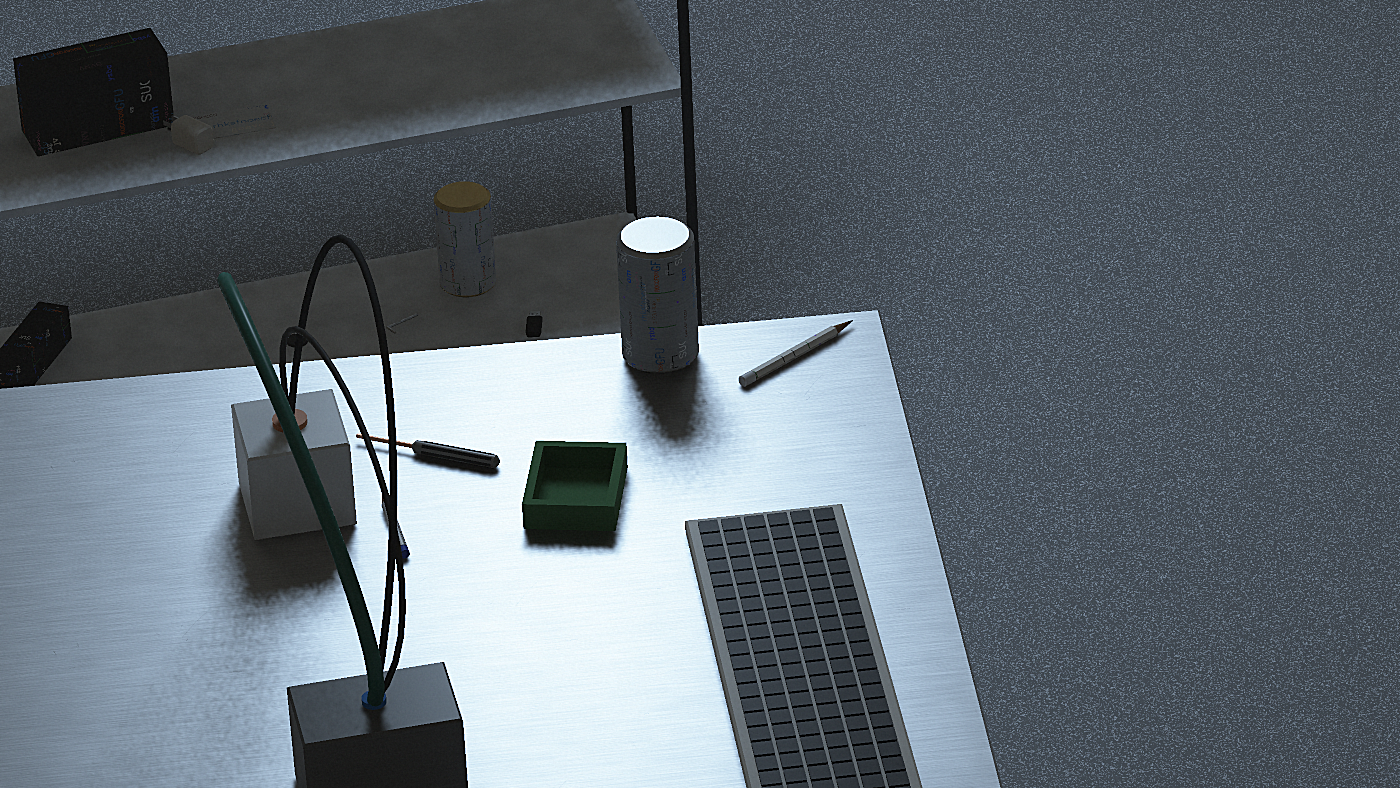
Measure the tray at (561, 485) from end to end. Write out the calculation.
Real size ≈ 8.0 cm
Edges: (526, 484), (623, 487)
Size in pixels = √((623 - 526)² + (487 - 484)²) = 97 px
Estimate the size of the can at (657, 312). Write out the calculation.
Real size ≈ 13.4 cm
Edges: (654, 217), (660, 373)
Size in pixels = √((660 - 654)² + (373 - 217)²) = 156 px
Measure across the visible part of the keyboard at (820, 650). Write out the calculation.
Real size ≈ 13.4 cm
Edges: (719, 674), (879, 636)
Size in pixels = √((879 - 719)² + (674 - 636)²) = 164 px
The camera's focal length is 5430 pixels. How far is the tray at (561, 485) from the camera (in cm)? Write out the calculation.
Distance = focal length · real size / size in pixels = 5430 · 8.0 / 97 = 447.8 cm
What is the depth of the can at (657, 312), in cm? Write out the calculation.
Distance = focal length · real size / size in pixels = 5430 · 13.4 / 156 = 466.4 cm
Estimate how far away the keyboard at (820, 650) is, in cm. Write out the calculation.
Distance = focal length · real size / size in pixels = 5430 · 13.4 / 164 = 443.7 cm
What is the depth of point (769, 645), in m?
4.27
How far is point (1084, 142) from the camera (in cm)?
655.6
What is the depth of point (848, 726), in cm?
417.7
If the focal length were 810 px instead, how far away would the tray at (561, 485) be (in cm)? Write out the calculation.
Distance = focal length · real size / size in pixels = 810 · 8.0 / 97 = 66.8 cm
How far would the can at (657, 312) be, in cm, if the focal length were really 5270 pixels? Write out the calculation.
Distance = focal length · real size / size in pixels = 5270 · 13.4 / 156 = 452.7 cm
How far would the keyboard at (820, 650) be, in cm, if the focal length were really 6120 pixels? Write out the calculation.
Distance = focal length · real size / size in pixels = 6120 · 13.4 / 164 = 500.0 cm
